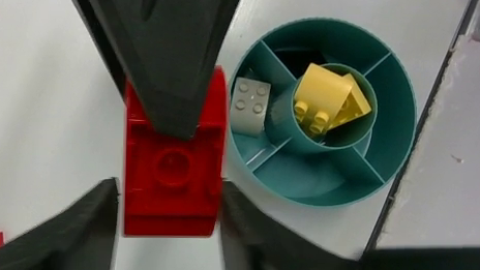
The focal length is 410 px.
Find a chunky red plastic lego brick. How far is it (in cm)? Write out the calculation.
Pixel: (172, 162)
Edges: (125, 151), (223, 152)
Span in pixels = √((223 − 125)² + (152 − 151)²) = 98 px
Physical span ≈ 3.1 cm
Distance = focal length × physical span ÷ span in pixels = 410 × 3.1 ÷ 98 = 13.0 cm
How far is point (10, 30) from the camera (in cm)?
40.7
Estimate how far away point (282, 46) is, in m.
0.36
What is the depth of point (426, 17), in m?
0.41
